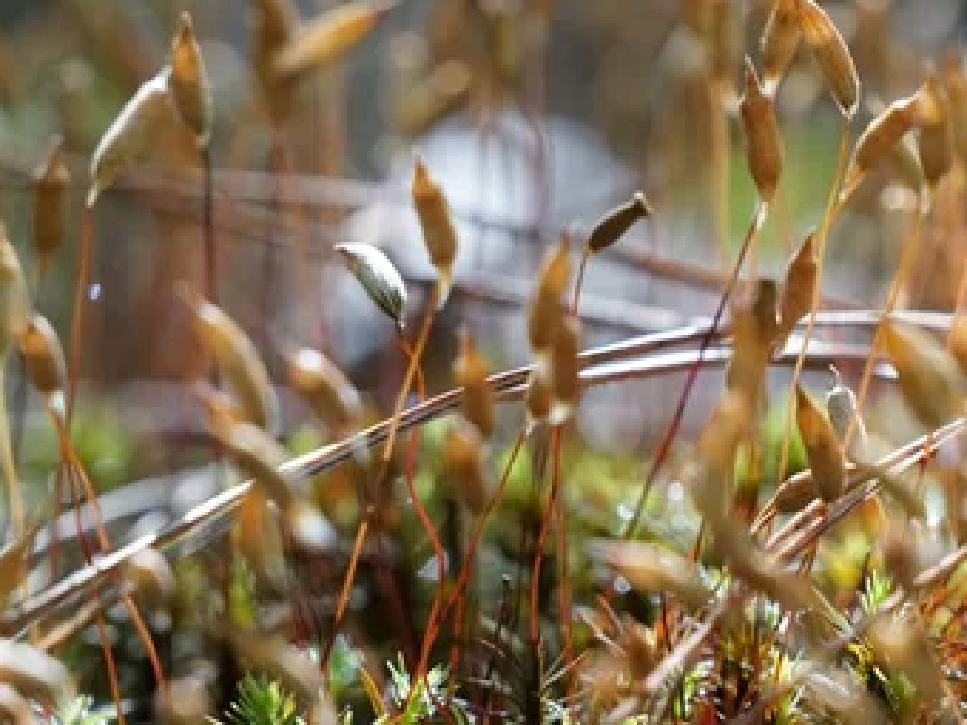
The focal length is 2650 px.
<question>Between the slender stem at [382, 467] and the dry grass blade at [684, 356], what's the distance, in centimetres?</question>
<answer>1.4 cm</answer>
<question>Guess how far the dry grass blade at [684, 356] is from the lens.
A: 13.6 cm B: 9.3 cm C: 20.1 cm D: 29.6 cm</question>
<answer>B: 9.3 cm</answer>
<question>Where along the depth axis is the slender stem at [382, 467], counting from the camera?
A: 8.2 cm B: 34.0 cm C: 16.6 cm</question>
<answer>A: 8.2 cm</answer>
